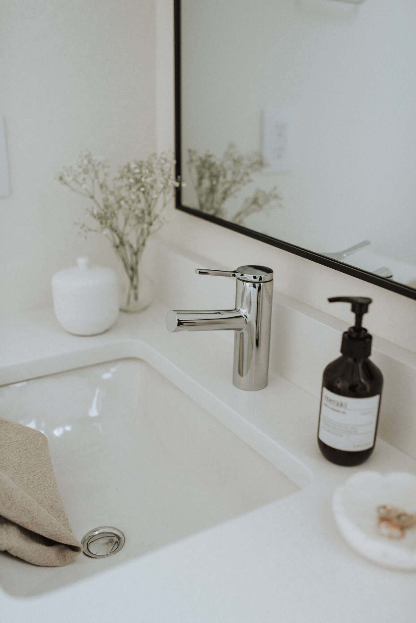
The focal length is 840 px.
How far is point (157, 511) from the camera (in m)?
1.09
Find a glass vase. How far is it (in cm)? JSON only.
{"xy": [134, 289], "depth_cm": 141.8}
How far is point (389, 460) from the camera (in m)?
1.01
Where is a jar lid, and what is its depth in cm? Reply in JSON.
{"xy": [83, 275], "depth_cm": 129.5}
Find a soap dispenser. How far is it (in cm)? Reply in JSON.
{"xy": [350, 395], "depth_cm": 95.4}
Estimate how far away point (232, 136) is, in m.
1.25
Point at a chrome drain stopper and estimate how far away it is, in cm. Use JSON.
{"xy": [103, 542], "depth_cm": 106.3}
